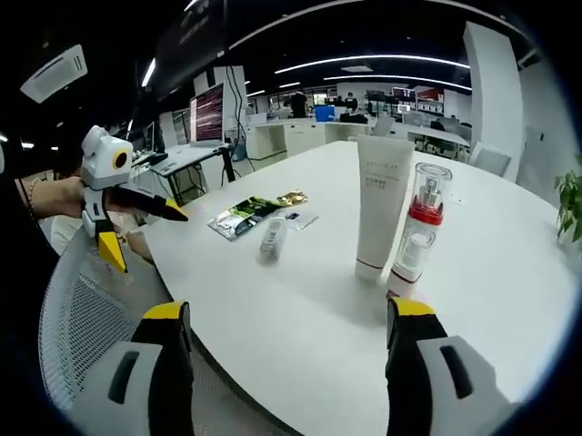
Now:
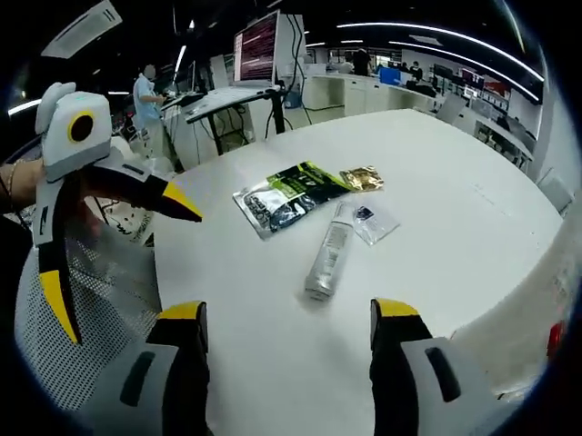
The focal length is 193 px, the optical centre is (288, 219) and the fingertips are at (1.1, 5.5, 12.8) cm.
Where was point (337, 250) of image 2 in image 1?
[275, 230]
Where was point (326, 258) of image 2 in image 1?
[269, 235]
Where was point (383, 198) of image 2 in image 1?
[306, 206]
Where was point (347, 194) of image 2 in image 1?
[282, 208]
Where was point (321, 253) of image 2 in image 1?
[266, 235]
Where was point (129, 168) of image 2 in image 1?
[142, 190]
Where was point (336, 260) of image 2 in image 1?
[275, 235]
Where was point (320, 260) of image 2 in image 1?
[265, 238]
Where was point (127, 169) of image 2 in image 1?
[141, 190]
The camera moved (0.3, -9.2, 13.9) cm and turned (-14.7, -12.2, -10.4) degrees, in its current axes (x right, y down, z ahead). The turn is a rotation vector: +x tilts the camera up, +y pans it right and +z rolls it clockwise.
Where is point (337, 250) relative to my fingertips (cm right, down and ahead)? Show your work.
In image 1: (275, 230)
Lens distortion: small
With the camera's turn undone = (275, 230) rotated by (14.7, 12.2, 10.4) degrees = (319, 181)
Shift in y = 181 - 250 = -69 px
Pixels from centre = 181 - 219 = -38 px
Depth = (focal length * move down - pixels from centre * move ahead) / shift = (193 * (-9.2) - (-38) * 13.9) / (-69) = (-1775.6 - (-528.2)) / (-69) = -1247.4 / (-69) = 18.1 cm
Right of the camera: about 4.7 cm
Down from the camera: about 3.1 cm
Offset = (right, down, depth) - fingertips = (4.7, 3.1, 18.1) - (1.1, 5.5, 12.8) = (3.6, -2.4, 5.3) cm
Between the fingers? no
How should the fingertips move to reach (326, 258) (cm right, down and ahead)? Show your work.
In image 1: (269, 235)
Lens distortion: small
With the camera's turn undone = (269, 235) rotated by (14.7, 12.2, 10.4) degrees = (312, 185)
Shift in y = 185 - 258 = -73 px
Pixels from centre = 185 - 219 = -34 px
Depth = (focal length * move down - pixels from centre * move ahead) / shift = (193 * (-9.2) - (-34) * 13.9) / (-73) = (-1775.6 - (-472.6)) / (-73) = -1303 / (-73) = 17.8 cm
Right of the camera: about 3.7 cm
Down from the camera: about 3.8 cm
Offset = (right, down, depth) - fingertips = (3.7, 3.8, 17.8) - (1.1, 5.5, 12.8) = (2.6, -1.7, 5.0) cm
Between the fingers? no
